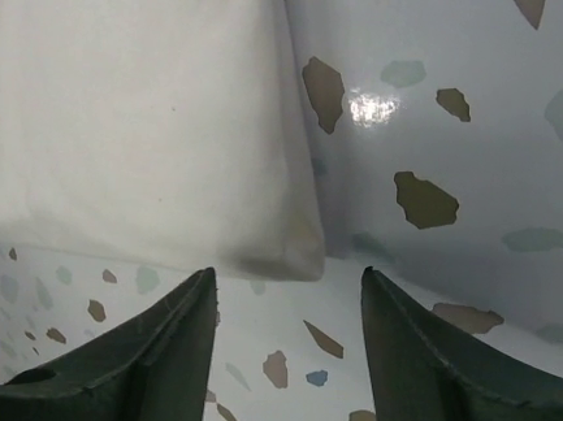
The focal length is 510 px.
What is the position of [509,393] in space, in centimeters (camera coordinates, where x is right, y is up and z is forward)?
(2.8, -2.3, 6.2)

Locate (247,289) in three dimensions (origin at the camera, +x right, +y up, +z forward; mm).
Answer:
(-13, -30, 193)

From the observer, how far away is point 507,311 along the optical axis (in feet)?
0.459

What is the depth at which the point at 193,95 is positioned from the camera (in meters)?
0.137

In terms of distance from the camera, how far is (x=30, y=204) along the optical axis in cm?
20.2

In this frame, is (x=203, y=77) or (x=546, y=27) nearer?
(x=546, y=27)

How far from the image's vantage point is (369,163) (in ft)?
0.471

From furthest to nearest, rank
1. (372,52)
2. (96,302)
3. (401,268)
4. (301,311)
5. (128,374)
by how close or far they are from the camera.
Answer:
(96,302), (301,311), (401,268), (372,52), (128,374)

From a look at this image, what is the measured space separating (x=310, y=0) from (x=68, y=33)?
0.074m

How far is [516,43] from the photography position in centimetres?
11.2

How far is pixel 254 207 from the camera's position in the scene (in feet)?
0.463

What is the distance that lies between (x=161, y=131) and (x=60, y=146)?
0.166ft

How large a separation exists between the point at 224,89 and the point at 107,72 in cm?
4.2

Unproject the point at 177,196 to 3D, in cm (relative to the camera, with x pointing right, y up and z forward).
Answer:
(-3.1, 0.4, 15.3)

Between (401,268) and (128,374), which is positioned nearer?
(128,374)

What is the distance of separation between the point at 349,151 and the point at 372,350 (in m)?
0.055

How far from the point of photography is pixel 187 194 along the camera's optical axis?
5.93 inches

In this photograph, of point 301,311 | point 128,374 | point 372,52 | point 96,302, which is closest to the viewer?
point 128,374

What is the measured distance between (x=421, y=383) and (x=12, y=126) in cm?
17.6

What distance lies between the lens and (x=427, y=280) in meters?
0.150

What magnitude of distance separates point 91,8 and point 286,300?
0.112 m

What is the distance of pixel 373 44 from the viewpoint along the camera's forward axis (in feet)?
0.424

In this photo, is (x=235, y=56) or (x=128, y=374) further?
(x=235, y=56)
